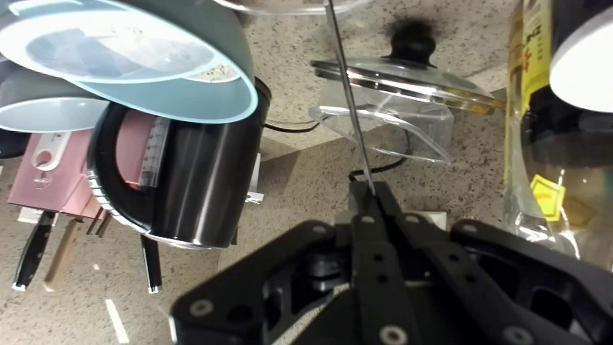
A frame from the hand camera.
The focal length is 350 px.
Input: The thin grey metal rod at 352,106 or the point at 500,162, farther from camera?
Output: point at 500,162
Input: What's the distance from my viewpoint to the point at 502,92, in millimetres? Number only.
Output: 411
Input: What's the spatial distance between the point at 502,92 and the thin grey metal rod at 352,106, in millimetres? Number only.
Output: 303
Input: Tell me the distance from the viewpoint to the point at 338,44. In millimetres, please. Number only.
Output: 177
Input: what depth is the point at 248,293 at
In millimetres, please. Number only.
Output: 91
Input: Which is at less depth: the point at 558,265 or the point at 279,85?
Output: point at 558,265
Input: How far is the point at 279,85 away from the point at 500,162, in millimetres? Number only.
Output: 304
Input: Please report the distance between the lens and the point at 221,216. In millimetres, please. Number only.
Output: 475
